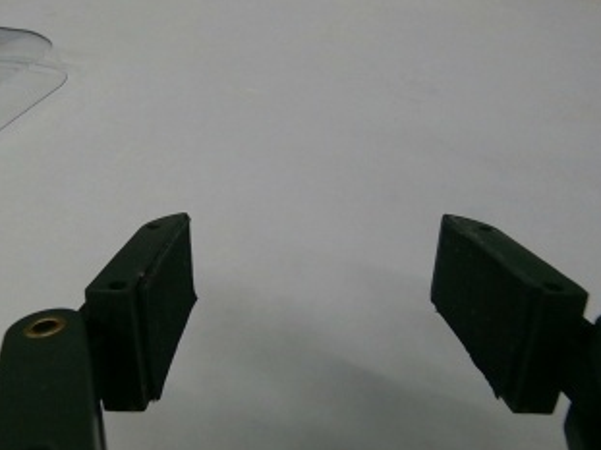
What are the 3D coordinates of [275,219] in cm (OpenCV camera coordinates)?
(-1.0, -0.2, 16.7)

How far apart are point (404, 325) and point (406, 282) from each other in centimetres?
1.7

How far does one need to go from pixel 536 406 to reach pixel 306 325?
2.83 inches

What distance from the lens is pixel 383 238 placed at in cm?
16.0

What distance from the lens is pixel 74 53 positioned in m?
0.27

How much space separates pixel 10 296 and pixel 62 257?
0.070ft

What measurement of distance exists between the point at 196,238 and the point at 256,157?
0.05 metres

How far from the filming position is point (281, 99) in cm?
22.7

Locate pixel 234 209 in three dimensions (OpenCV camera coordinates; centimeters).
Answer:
(-2.7, -0.6, 17.1)

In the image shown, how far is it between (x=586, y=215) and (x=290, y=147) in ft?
0.40

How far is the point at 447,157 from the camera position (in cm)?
19.2

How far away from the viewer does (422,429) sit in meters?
0.11

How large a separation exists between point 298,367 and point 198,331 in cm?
3.4

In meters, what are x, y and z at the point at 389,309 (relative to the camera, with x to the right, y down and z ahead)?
(0.029, 0.028, 0.139)

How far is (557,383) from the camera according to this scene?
0.240 feet

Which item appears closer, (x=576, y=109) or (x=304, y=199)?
(x=304, y=199)

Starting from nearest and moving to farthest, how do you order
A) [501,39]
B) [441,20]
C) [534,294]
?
1. [534,294]
2. [501,39]
3. [441,20]

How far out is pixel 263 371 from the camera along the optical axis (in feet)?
0.41

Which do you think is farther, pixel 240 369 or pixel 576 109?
pixel 576 109

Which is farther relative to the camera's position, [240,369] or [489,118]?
[489,118]

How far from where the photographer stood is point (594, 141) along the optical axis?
0.20 m

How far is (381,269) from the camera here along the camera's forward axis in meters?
0.15

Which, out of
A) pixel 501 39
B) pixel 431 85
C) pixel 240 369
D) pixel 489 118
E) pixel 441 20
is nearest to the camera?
pixel 240 369
